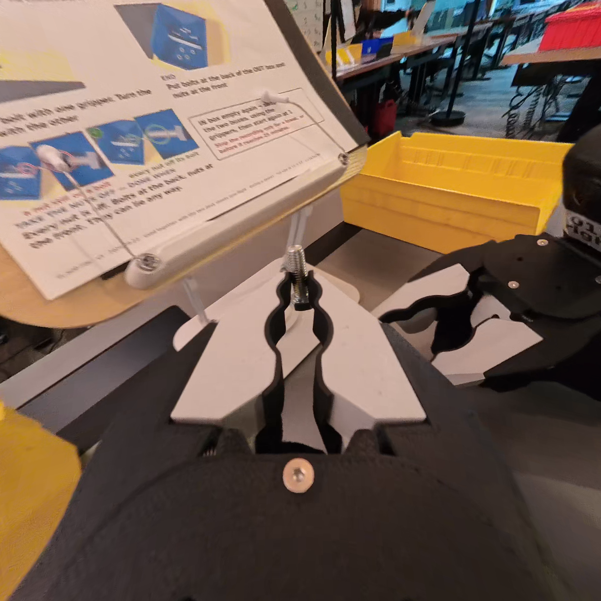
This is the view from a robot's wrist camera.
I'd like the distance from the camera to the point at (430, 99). about 341.0 cm
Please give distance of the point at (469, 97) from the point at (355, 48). about 252.8 cm
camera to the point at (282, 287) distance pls about 11.7 cm
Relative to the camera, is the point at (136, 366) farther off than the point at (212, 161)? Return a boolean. true
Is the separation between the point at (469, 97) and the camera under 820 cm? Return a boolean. true
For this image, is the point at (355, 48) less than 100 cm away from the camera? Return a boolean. false
